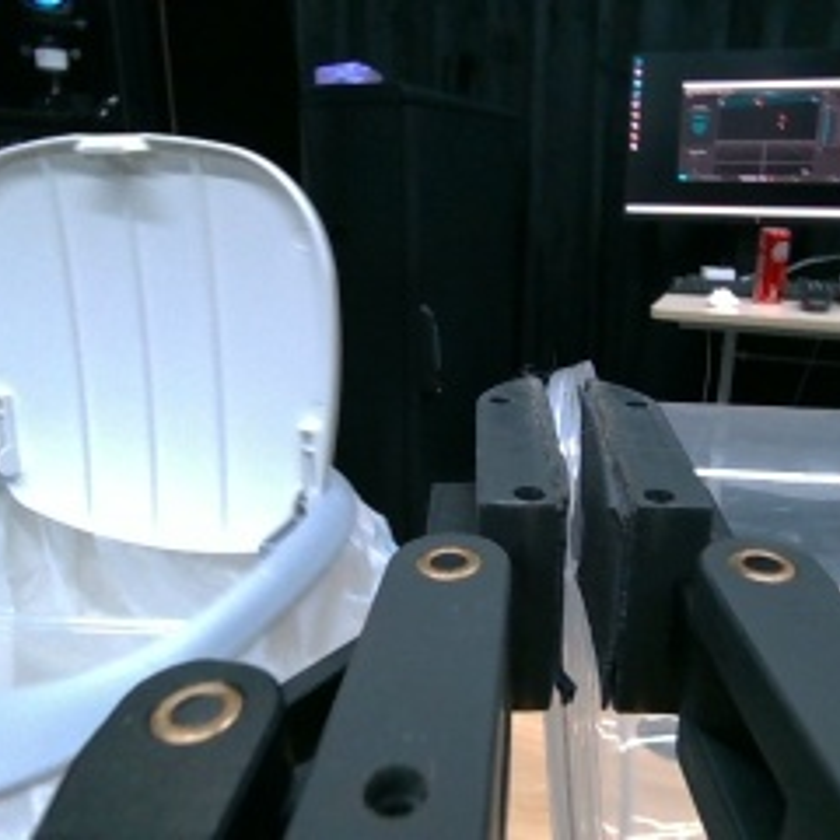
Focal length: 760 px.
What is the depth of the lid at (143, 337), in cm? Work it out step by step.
True size: about 15.6 cm
Endpoints: (143, 138), (143, 544)
Size in pixels = 544 - 138 = 406 px
Distance = focal length * true size / size in pixels = 760 * 15.6 / 406 = 29.2 cm
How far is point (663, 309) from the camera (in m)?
1.473
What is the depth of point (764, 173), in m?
1.680
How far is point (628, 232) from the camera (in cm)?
204.8
